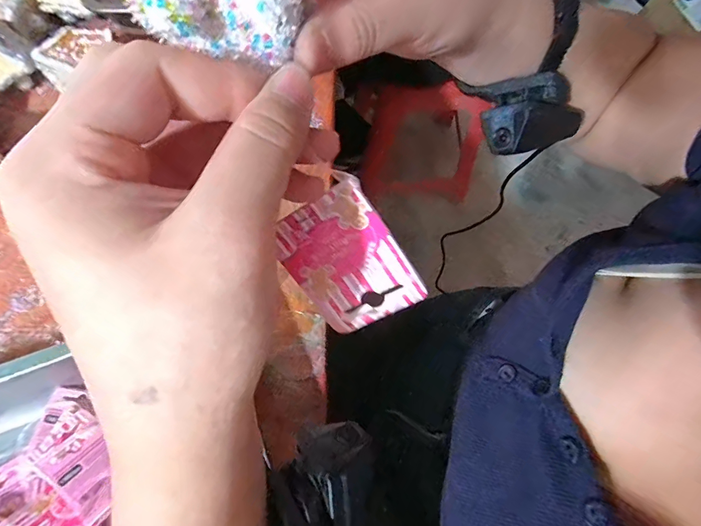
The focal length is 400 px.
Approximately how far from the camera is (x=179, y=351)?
10.0 centimetres

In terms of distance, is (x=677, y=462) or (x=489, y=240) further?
(x=489, y=240)

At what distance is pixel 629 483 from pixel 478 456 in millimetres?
75

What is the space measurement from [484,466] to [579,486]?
0.173 ft

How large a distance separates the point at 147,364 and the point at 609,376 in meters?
0.229

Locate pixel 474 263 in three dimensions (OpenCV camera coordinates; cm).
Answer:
(39.2, 0.2, 125.6)

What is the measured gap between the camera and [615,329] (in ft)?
0.743

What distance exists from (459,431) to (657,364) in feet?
0.385

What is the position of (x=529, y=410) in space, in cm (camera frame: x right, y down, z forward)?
(10.2, 8.4, 22.7)

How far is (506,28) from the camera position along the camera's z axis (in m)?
0.202

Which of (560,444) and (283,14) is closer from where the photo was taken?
(283,14)

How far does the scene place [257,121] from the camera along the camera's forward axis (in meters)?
0.113

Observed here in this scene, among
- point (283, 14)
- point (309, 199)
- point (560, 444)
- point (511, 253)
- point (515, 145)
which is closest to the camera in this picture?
point (283, 14)

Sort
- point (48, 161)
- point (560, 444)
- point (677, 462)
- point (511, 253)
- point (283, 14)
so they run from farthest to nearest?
point (511, 253), point (560, 444), point (677, 462), point (283, 14), point (48, 161)

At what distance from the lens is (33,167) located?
0.301ft

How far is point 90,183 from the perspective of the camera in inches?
3.75

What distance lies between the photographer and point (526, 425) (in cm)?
22.5

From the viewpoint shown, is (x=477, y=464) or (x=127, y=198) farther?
(x=477, y=464)

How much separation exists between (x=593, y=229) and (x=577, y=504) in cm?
129.9

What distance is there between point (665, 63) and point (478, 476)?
0.977ft

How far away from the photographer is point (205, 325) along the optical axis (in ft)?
0.331

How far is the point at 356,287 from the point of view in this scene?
0.167 metres

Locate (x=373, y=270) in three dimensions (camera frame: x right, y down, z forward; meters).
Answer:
(0.010, 0.003, 0.162)
